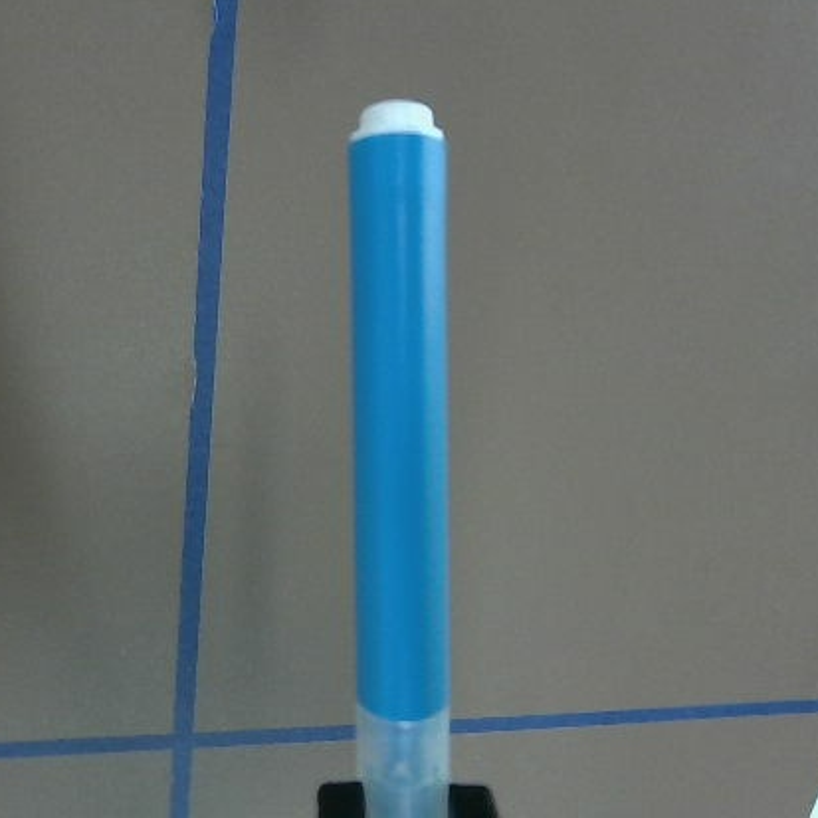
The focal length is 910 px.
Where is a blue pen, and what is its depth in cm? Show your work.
Location: (397, 143)
Edge pixels: (355, 460), (446, 459)
Span in the image = sqrt((446 - 355)^2 + (460 - 459)^2) = 91 px
Actual span ≈ 1.4 cm
Distance = focal length * actual span / span in the image = 910 * 1.4 / 91 = 14.0 cm
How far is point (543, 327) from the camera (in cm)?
42.8
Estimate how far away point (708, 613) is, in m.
0.508
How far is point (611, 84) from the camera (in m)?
0.391
